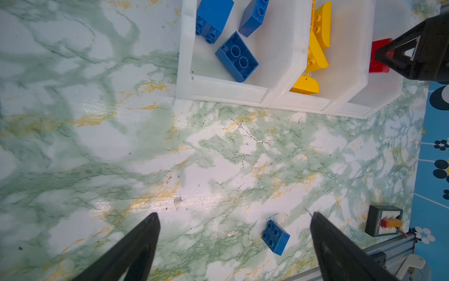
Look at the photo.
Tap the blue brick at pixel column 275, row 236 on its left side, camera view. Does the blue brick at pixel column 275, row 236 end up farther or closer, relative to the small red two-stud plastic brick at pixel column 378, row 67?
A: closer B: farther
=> A
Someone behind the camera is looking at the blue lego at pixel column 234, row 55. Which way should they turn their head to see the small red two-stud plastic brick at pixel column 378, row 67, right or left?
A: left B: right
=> B
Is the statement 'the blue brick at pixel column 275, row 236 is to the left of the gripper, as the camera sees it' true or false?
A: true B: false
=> B
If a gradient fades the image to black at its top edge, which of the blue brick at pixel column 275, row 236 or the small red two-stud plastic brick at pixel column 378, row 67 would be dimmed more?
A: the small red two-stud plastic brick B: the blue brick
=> A
